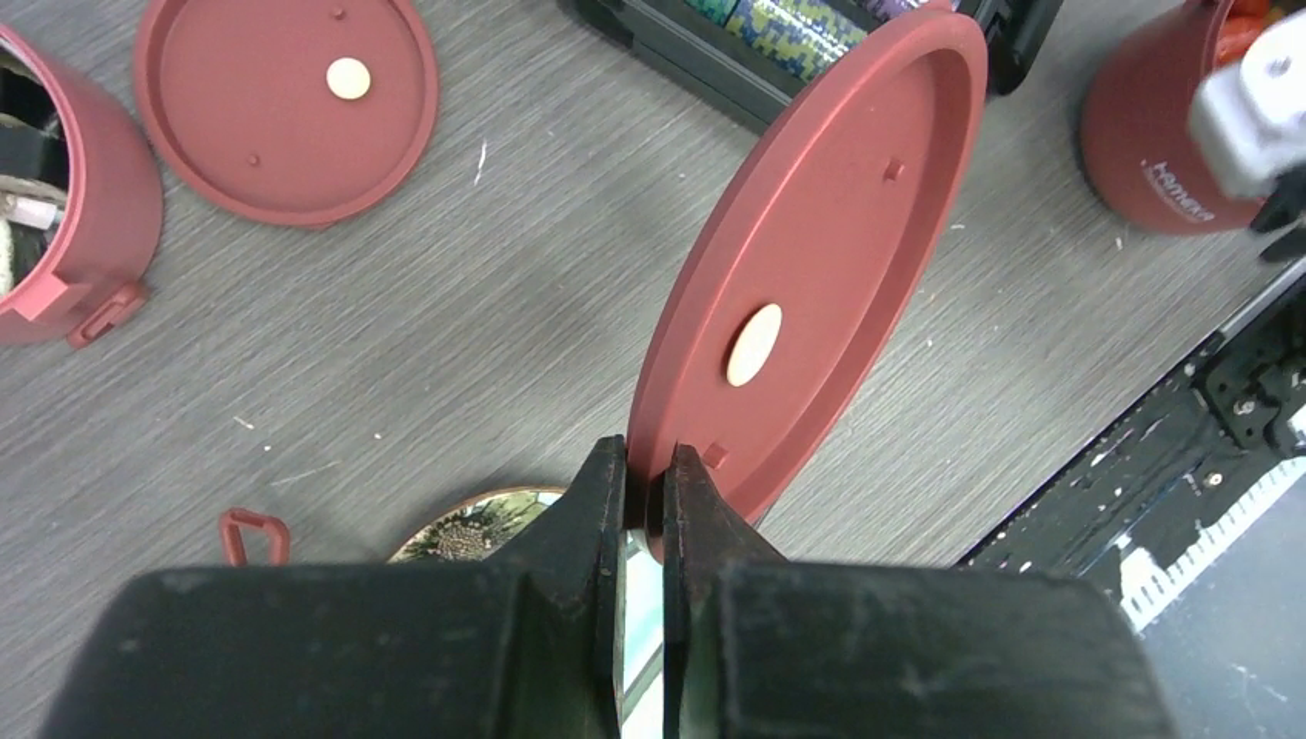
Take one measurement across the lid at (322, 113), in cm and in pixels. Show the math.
True span ~ 14.1 cm
Edges: (140, 113), (435, 113)
Span in the image = 435 - 140 = 295 px
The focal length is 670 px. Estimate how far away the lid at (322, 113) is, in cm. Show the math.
Depth = focal length * true span / span in the image = 670 * 14.1 / 295 = 32.0 cm
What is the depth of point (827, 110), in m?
0.109
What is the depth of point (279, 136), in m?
0.342
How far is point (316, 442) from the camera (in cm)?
35.5
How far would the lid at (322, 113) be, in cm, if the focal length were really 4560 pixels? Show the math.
Depth = focal length * true span / span in the image = 4560 * 14.1 / 295 = 218.0 cm
